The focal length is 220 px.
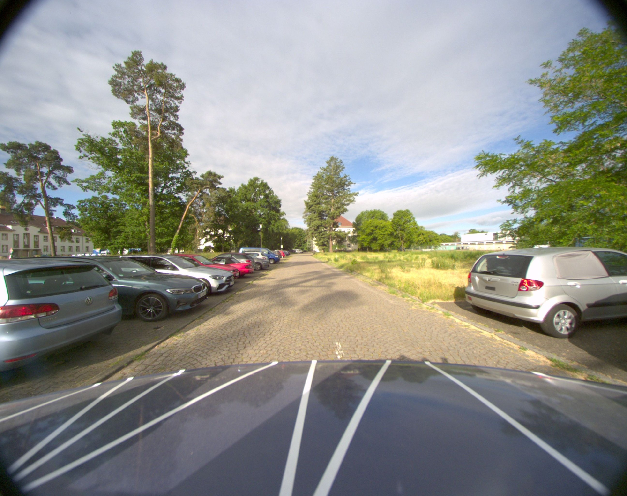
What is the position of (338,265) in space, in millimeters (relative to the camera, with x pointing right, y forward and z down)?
(2252, 21083, 1454)

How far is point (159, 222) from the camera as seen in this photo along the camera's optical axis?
145 ft

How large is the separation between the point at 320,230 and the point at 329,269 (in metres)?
49.4

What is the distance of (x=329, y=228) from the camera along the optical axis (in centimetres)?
7141

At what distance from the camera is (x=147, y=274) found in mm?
6294

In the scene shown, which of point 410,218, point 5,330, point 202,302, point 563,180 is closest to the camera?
point 5,330

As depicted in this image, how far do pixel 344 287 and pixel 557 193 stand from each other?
7143 millimetres

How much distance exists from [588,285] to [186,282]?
8537mm

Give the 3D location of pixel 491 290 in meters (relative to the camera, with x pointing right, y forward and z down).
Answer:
(3.51, 4.38, 0.79)

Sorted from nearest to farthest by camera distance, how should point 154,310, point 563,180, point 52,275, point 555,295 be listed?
1. point 52,275
2. point 555,295
3. point 154,310
4. point 563,180

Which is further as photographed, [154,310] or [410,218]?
[410,218]

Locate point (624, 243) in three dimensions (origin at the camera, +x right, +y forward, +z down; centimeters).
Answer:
(730, 518, -16)

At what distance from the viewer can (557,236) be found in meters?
7.37

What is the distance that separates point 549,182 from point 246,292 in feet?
37.3

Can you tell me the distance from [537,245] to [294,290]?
8636 mm

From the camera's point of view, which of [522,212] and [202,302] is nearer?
[202,302]

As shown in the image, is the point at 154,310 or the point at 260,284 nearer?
the point at 154,310

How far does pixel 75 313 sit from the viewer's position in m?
3.05

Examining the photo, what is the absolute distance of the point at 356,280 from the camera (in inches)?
472

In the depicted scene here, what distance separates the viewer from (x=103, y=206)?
58976 millimetres

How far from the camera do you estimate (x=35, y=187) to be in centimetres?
3953

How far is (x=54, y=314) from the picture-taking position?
9.24 feet

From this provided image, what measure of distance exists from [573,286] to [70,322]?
7631 millimetres
